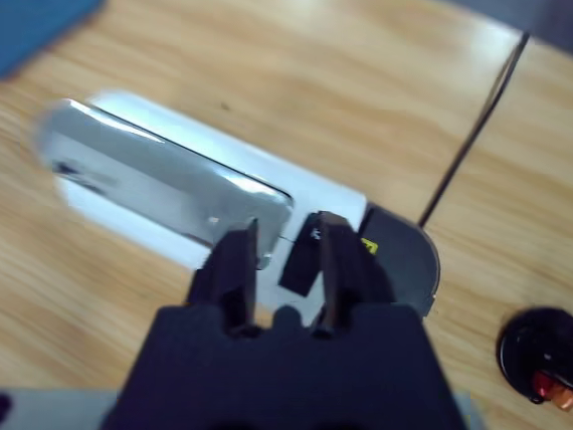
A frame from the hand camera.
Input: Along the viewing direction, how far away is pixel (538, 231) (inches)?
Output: 14.3 inches
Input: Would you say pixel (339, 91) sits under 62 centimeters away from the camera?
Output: Yes
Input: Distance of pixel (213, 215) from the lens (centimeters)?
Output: 17.7 centimeters
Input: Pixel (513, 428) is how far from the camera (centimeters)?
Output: 33.8 centimeters
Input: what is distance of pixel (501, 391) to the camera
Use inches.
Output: 13.6 inches
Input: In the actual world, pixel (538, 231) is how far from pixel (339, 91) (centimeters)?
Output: 30.4 centimeters
